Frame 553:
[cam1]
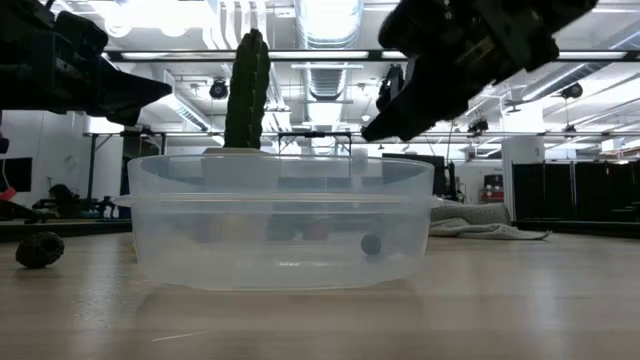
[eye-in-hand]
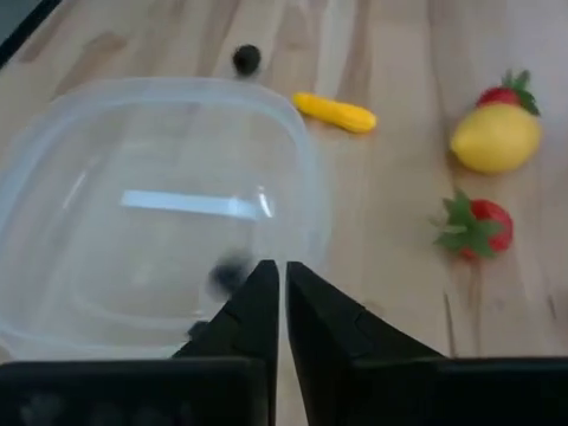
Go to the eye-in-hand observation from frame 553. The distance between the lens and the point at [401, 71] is 0.330 m.
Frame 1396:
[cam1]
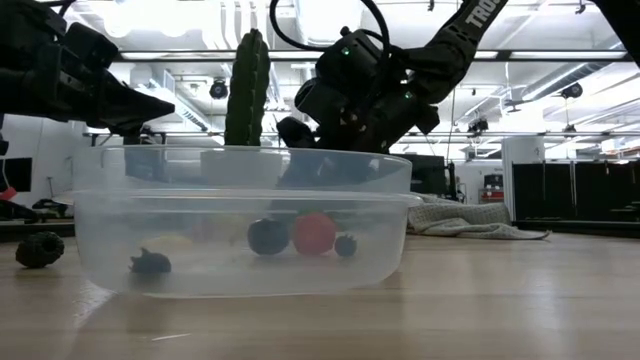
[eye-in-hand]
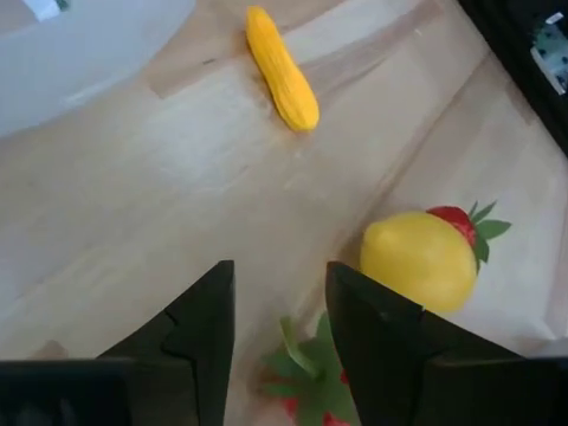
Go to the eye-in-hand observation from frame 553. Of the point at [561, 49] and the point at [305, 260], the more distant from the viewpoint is the point at [561, 49].
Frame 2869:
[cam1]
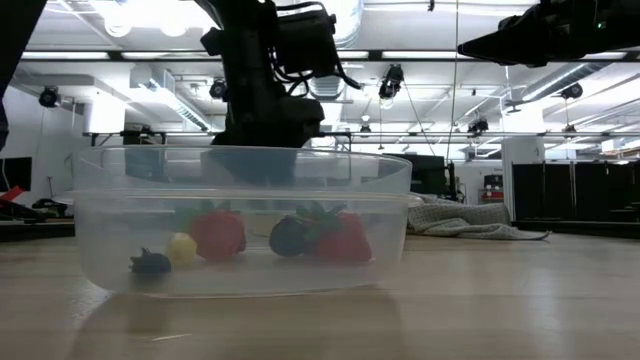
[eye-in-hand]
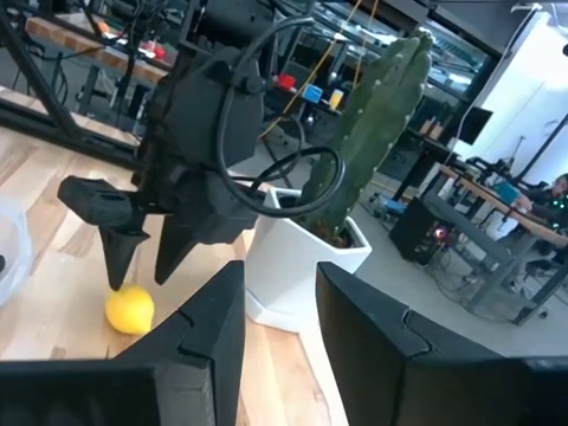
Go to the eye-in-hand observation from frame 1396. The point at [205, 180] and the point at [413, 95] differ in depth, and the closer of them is the point at [205, 180].
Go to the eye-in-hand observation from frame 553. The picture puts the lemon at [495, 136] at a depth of 0.243 m.
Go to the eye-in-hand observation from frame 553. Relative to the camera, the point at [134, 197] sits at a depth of 0.247 m.
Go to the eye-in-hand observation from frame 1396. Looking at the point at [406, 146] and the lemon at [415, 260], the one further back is the point at [406, 146].
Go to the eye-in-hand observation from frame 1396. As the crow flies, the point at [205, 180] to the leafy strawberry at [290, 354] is 0.073 m.
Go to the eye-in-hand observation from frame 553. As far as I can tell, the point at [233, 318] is 0.070 m from the camera.
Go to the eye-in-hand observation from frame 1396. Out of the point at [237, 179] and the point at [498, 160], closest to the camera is the point at [237, 179].
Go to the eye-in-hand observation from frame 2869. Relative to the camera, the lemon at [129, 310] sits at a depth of 0.350 m.
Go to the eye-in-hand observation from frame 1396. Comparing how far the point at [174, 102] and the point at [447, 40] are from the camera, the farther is the point at [447, 40].
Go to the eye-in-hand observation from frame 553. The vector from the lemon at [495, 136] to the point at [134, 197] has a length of 0.229 m.
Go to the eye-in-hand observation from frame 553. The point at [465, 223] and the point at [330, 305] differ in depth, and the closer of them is the point at [330, 305].
